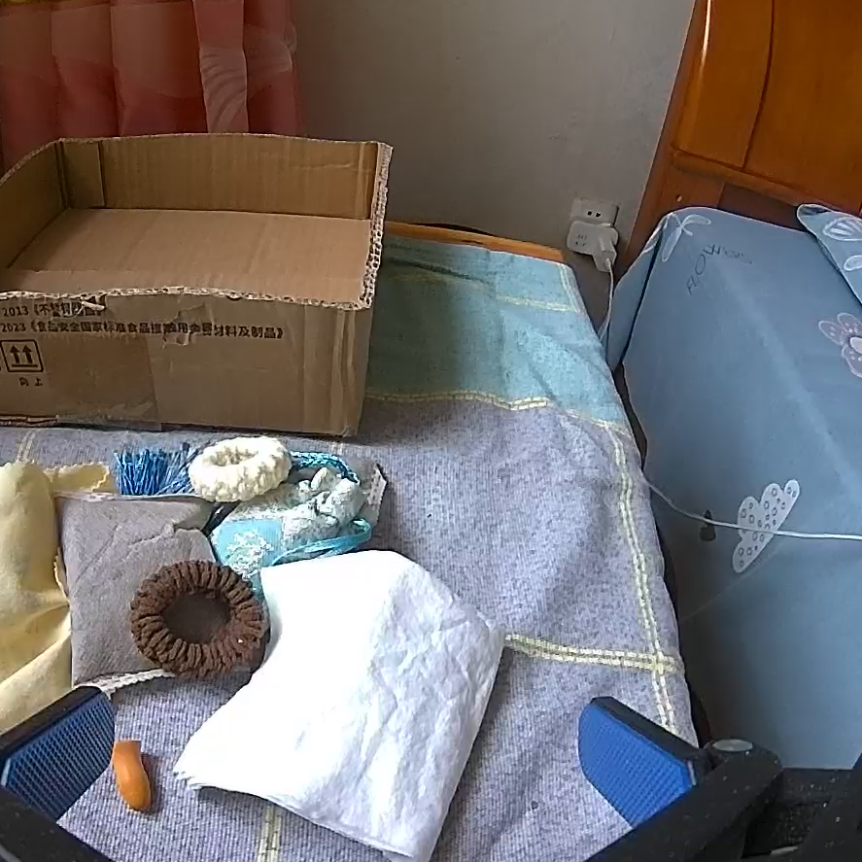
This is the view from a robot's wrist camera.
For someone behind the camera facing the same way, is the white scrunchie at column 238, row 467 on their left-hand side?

yes

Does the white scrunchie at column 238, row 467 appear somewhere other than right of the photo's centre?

yes

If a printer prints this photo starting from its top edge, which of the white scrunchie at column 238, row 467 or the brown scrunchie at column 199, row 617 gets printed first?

the white scrunchie

